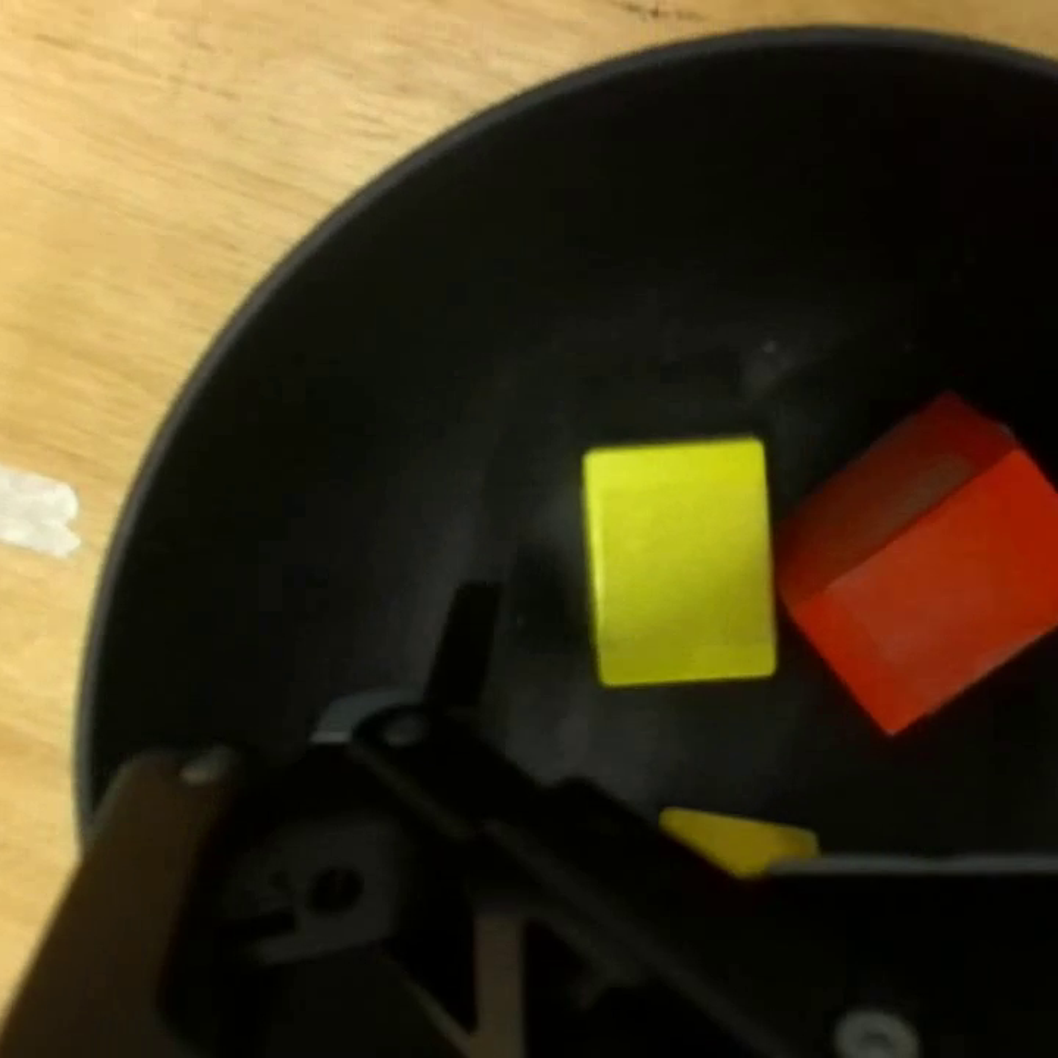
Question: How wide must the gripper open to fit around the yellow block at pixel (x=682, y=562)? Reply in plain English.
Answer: The breadth of the yellow block at pixel (x=682, y=562) is about 2.8 centimeters.

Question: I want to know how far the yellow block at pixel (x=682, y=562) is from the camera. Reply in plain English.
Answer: The distance between the lens and the yellow block at pixel (x=682, y=562) is 16.3 centimeters.

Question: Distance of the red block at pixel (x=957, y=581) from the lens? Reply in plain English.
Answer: The red block at pixel (x=957, y=581) sits 15.1 centimeters from the camera.

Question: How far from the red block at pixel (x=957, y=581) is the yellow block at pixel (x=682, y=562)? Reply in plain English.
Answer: As the crow flies, the yellow block at pixel (x=682, y=562) to the red block at pixel (x=957, y=581) is 4.0 centimeters.

